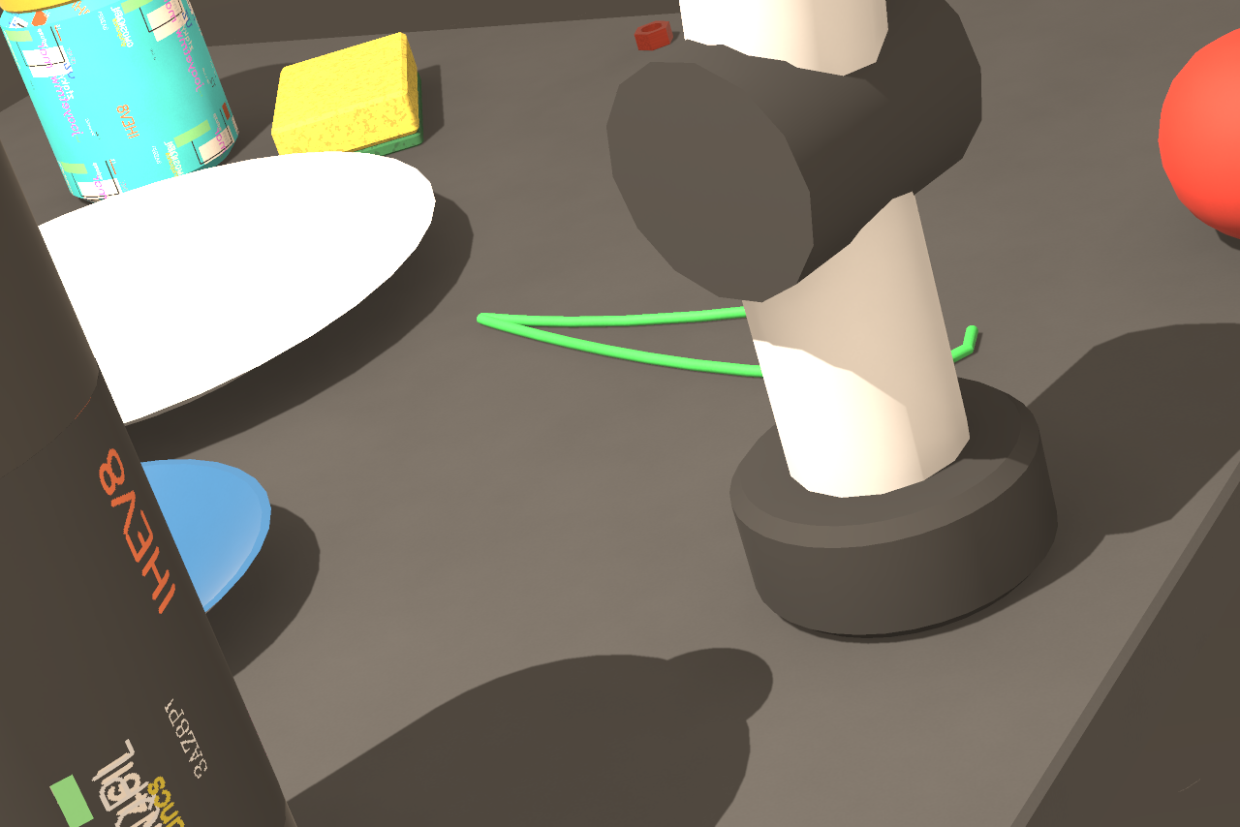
farther from camera (the spot at pixel <666, 136> vs the plate at <231, 266>) = the plate at <231, 266>
farther from camera (the nut at <653, 36> vs the spot at pixel <269, 34>) = the spot at pixel <269, 34>
farther from camera (the spot at pixel <44, 781> vs the spot at pixel <107, 140>) = the spot at pixel <107, 140>
farther from camera (the spot at pixel <73, 167> vs the spot at pixel <841, 429>) = the spot at pixel <73, 167>
the sponge at <351, 101> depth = 1021mm
